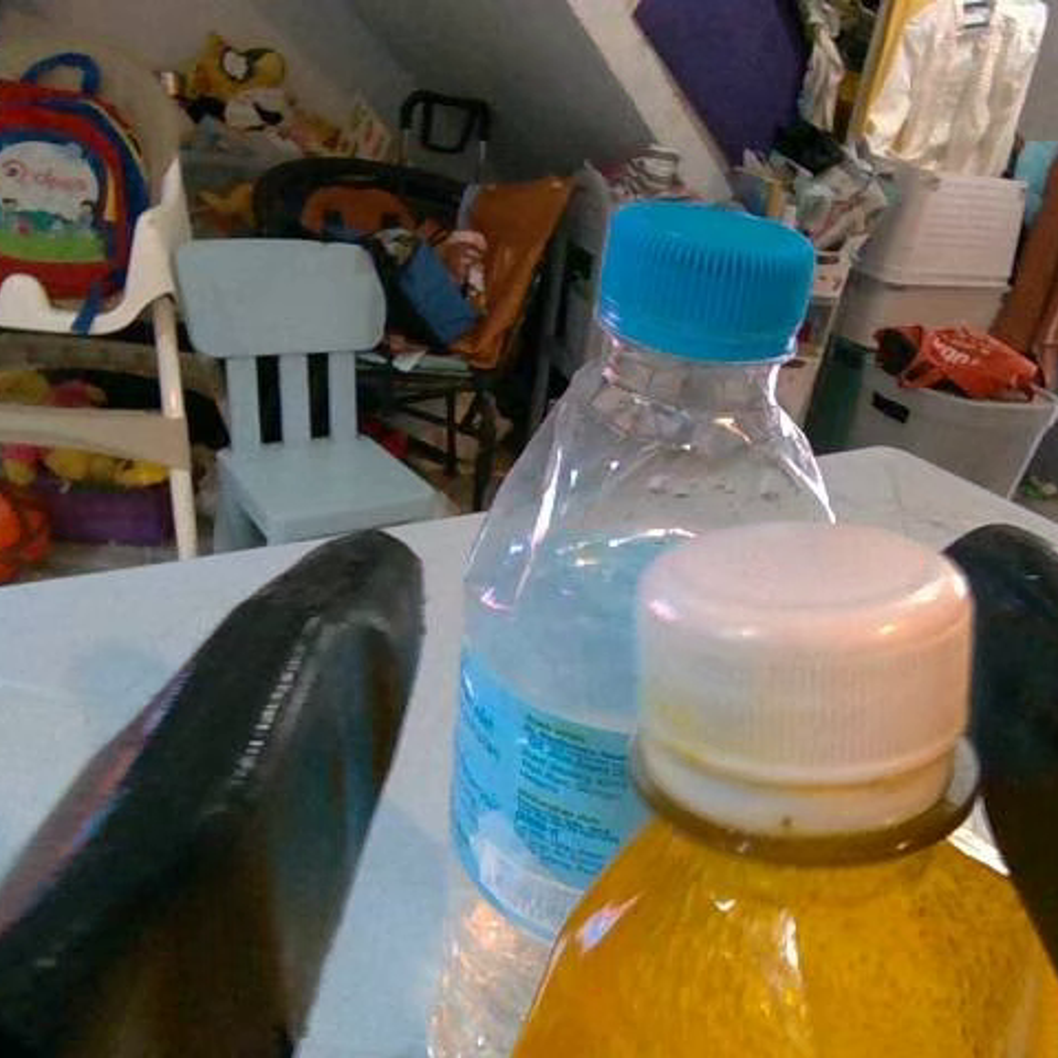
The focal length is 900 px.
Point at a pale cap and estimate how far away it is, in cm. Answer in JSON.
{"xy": [803, 649], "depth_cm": 6.9}
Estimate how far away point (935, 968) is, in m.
0.078
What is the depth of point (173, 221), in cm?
129.8
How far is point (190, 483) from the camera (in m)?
1.324
